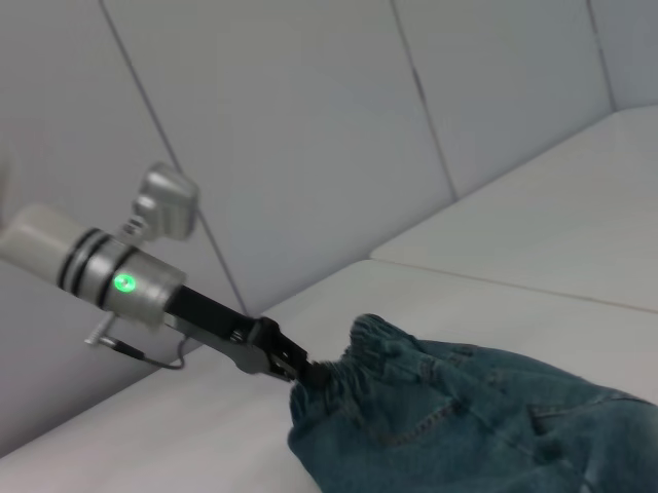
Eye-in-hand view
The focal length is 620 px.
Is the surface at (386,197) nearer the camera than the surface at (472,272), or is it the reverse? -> the surface at (472,272)
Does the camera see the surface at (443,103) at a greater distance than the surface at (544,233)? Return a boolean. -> true
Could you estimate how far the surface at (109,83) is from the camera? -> about 0.770 m
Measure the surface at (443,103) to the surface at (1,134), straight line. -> about 0.624 m
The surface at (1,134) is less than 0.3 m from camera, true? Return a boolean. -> false
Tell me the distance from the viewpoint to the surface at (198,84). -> about 0.818 m
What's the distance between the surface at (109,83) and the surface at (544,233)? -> about 0.564 m
